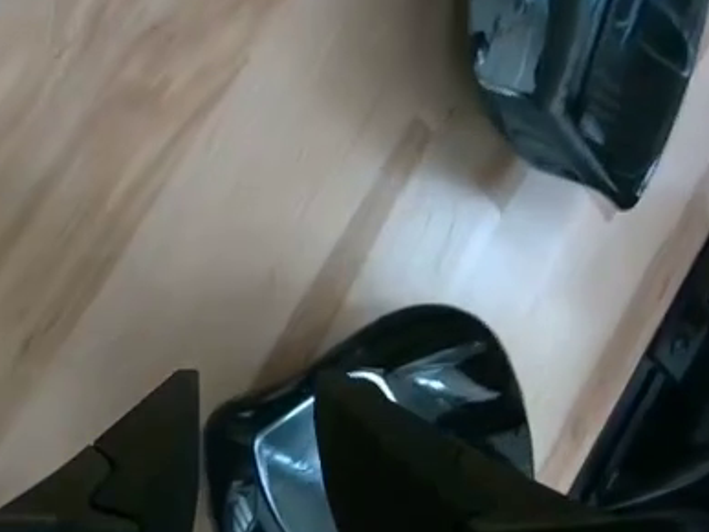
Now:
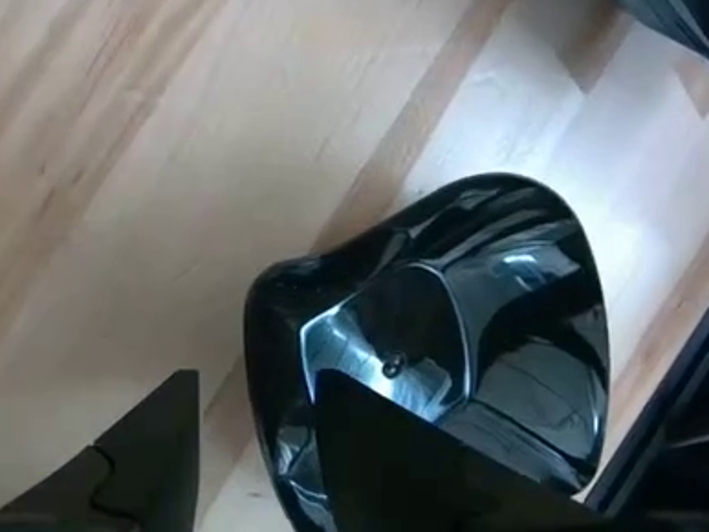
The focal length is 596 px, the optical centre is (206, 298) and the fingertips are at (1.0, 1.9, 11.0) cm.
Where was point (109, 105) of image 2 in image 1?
[82, 256]
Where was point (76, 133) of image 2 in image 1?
[53, 282]
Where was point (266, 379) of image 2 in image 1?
[225, 488]
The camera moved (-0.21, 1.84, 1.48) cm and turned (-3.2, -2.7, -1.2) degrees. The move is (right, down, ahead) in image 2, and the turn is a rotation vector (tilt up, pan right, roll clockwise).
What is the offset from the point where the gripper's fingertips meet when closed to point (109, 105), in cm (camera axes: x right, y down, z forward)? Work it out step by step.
Same point in image 1: (82, 256)
Lens distortion: small
Without the rotation = (82, 256) rotated by (3.2, 2.7, 1.2) degrees = (112, 221)
Parallax in y = 221 − 105 = 116 px
Pixels from centre = 221 − 298 = -77 px
Depth = (focal length × move down − pixels from centre × move ahead) / parallax = (596 × 1.84 − (-77) × 1.48) / 116 = (1096.64 − (-113.96)) / 116 = 1210.6 / 116 = 10.4 cm
Right of the camera = (x − centre x) × depth / focal length = (109 − 206) × 10.4 / 596 = -1.7 cm
Down from the camera = (y − centre y) × depth / focal length = (105 − 298) × 10.4 / 596 = -3.4 cm
Offset = (right, down, depth) − fingertips = (-1.7, -3.4, 10.4) − (1.0, 1.9, 11.0) = (-2.7, -5.3, -0.6) cm
If I closed now, would that point be between the fingertips? no
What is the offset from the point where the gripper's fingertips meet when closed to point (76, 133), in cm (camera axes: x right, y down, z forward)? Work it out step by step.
Same point in image 1: (53, 282)
Lens distortion: small
Without the rotation = (53, 282) rotated by (3.2, 2.7, 1.2) degrees = (83, 246)
Parallax in y = 246 − 133 = 113 px
Pixels from centre = 246 − 298 = -52 px
Depth = (focal length × move down − pixels from centre × move ahead) / parallax = (596 × 1.84 − (-52) × 1.48) / 113 = (1096.64 − (-76.96)) / 113 = 1173.6 / 113 = 10.4 cm
Right of the camera = (x − centre x) × depth / focal length = (76 − 206) × 10.4 / 596 = -2.3 cm
Down from the camera = (y − centre y) × depth / focal length = (133 − 298) × 10.4 / 596 = -2.9 cm
Offset = (right, down, depth) − fingertips = (-2.3, -2.9, 10.4) − (1.0, 1.9, 11.0) = (-3.3, -4.8, -0.6) cm
If I closed now, would that point be between the fingertips? no
